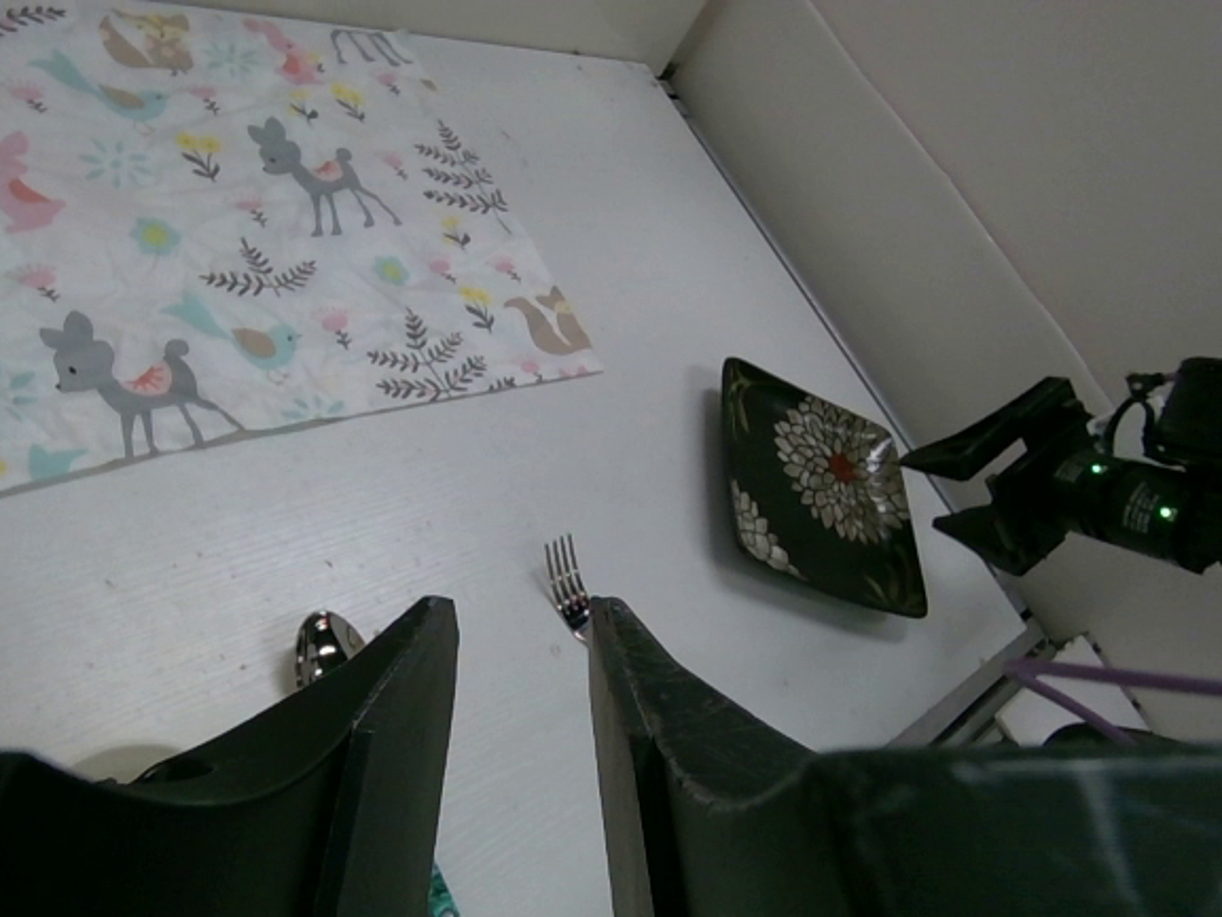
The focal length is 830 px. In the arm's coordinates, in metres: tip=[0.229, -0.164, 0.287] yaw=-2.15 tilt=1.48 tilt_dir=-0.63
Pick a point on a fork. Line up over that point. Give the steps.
Fork: at (560, 555)
Where the gripper would land: (244, 869)
Error right in the image ~ 0.155 m
Error up in the image ~ 0.197 m
Image right, in the arm's axes = (cos(yaw), sin(yaw)) = (cos(-2.15), sin(-2.15)) = (-0.547, -0.837)
Image up, in the arm's axes = (-sin(yaw), cos(yaw)) = (0.837, -0.547)
Move = error right * image right + error up * image up = 0.155 * (-0.547, -0.837) + 0.197 * (0.837, -0.547) = (0.080, -0.237) m
New position = tip + move = (0.229, -0.164) + (0.080, -0.237) = (0.309, -0.401) m
Distance to move = sqrt(0.080**2 + (-0.237)**2) = 0.250 m
Lined up already (within 0.02 m)? 0.250 >= 0.02, so no
